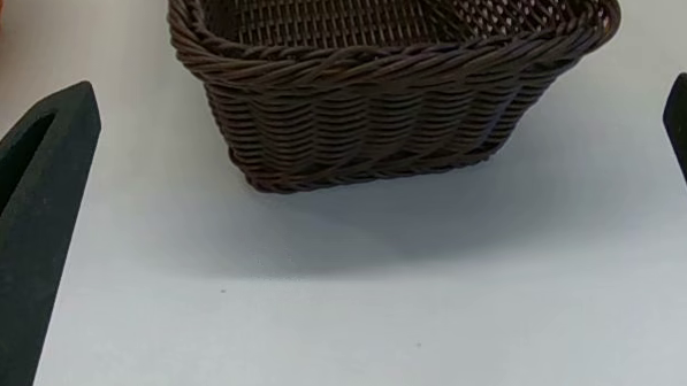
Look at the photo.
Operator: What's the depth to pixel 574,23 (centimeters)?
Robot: 31cm.
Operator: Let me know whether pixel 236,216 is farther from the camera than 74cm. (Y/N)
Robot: N.
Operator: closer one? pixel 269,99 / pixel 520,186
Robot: Pixel 269,99.
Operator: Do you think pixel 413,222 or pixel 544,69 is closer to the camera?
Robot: Pixel 544,69.
